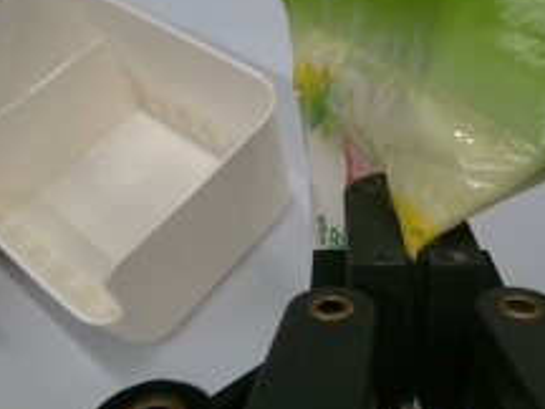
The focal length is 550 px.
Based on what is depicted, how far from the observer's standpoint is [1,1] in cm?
39.0

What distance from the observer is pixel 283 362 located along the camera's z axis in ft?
0.206

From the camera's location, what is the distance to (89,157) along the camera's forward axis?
41.2 cm

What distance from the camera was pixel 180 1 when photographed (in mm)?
496

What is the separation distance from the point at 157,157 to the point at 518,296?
13.67 inches

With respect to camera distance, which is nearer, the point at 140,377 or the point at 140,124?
the point at 140,377

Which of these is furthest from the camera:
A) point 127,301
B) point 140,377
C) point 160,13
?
point 160,13

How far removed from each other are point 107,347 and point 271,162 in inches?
5.53

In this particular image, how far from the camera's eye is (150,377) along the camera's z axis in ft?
1.012

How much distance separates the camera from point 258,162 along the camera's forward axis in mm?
282

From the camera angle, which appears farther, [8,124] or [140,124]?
[140,124]

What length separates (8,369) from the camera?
33.4 cm

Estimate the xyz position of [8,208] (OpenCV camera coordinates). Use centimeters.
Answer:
(-16.9, 0.2, 39.0)

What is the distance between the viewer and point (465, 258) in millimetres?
79

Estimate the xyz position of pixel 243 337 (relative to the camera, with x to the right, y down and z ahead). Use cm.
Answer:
(-1.4, 7.2, 30.6)

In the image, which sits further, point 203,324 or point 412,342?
point 203,324

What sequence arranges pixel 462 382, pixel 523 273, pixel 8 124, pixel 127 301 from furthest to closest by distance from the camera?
1. pixel 8 124
2. pixel 523 273
3. pixel 127 301
4. pixel 462 382

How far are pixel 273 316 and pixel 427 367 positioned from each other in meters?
0.233

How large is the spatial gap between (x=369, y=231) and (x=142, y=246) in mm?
172

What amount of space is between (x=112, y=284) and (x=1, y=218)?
6.91 inches

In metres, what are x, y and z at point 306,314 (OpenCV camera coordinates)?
(0.005, 0.014, 0.071)

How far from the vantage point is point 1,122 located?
361 millimetres

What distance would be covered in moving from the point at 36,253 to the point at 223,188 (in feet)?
0.507
